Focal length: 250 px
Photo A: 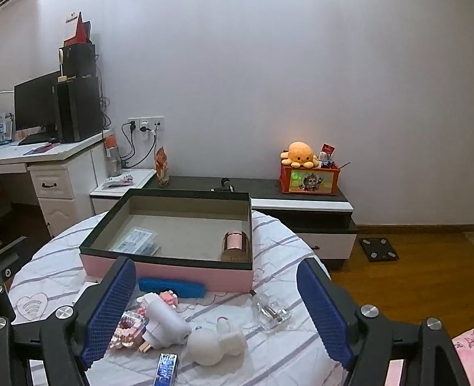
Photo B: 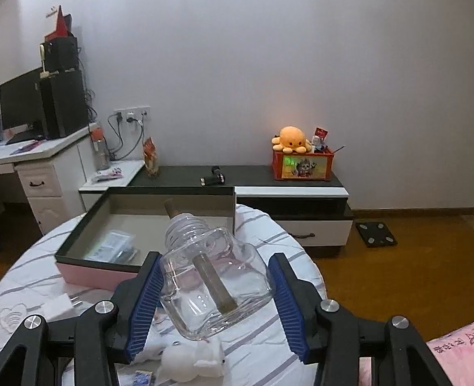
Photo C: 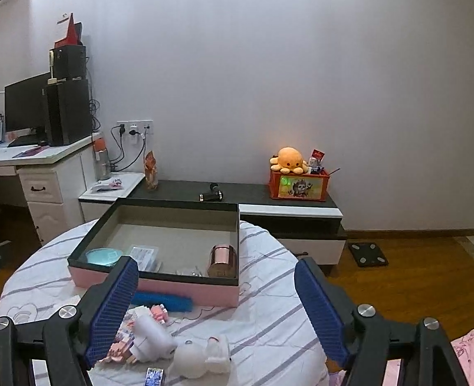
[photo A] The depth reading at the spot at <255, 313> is 32 cm.
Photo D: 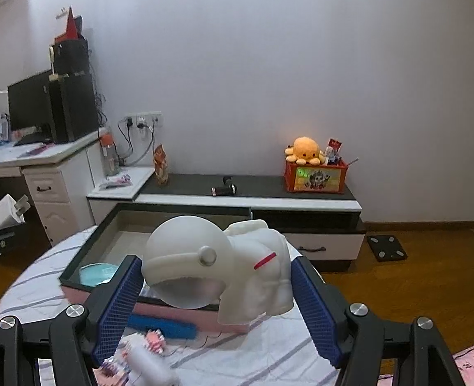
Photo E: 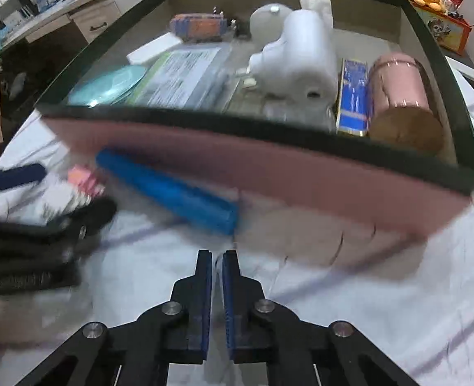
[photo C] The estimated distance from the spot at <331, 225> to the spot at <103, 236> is 117 cm.
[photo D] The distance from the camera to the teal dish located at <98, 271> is 33 cm.
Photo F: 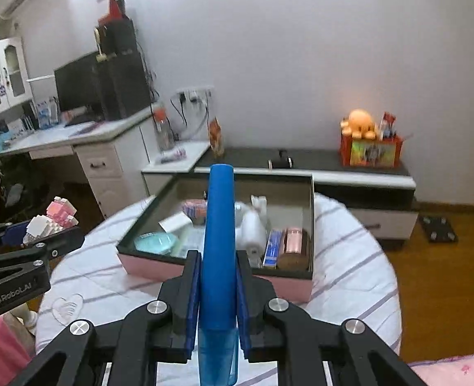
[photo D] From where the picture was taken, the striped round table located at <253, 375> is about 24 cm away.
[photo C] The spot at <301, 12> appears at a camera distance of 118 cm.
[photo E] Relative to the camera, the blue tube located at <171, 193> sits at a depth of 13 cm.
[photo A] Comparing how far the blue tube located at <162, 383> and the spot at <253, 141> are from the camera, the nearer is the blue tube located at <162, 383>.
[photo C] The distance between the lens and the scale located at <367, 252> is 158 cm.
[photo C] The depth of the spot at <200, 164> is 156 cm.
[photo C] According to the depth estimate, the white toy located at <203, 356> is 24 cm from the camera.
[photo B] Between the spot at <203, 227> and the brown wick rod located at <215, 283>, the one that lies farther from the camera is the spot at <203, 227>.
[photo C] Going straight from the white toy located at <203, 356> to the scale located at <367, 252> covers 167 cm.
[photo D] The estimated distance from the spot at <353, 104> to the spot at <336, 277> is 98 cm.
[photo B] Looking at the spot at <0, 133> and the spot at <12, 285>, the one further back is the spot at <0, 133>.
